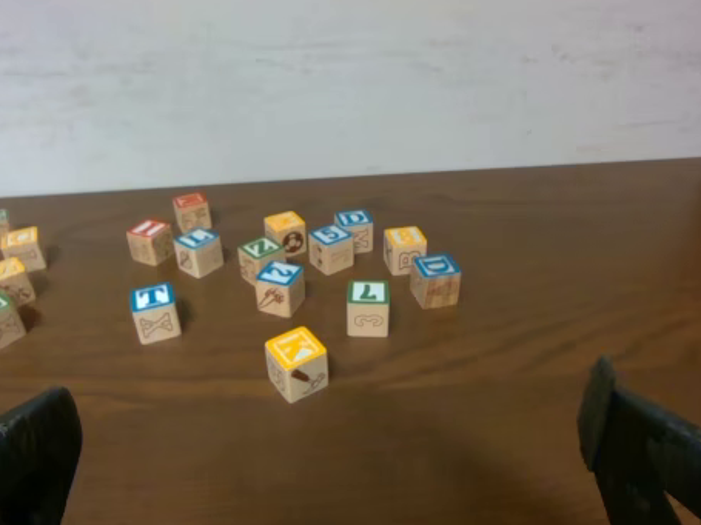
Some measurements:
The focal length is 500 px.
> From the gripper, is the plain-faced block @ (433, 282) toward the left or right edge of the image?
right
> To put the plain-faced block @ (433, 282) where the green-bordered cube @ (262, 251) is, should it go right or left in the photo?
left
> Moving the gripper 70 cm ahead, are its fingertips carried past the green-bordered cube @ (262, 251)?
yes
